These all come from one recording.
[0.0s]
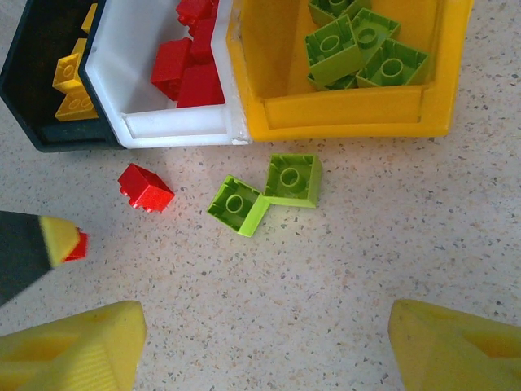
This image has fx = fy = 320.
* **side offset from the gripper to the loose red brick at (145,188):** left 9 cm
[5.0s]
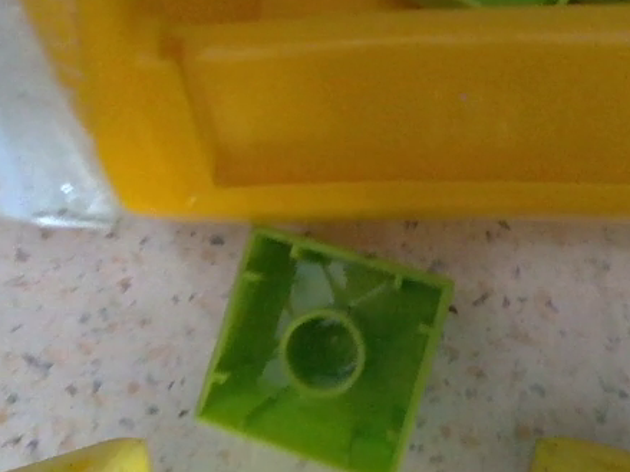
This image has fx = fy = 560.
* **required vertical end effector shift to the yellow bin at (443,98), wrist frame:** up 6 cm
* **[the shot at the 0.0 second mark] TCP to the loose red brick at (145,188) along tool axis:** 15 cm
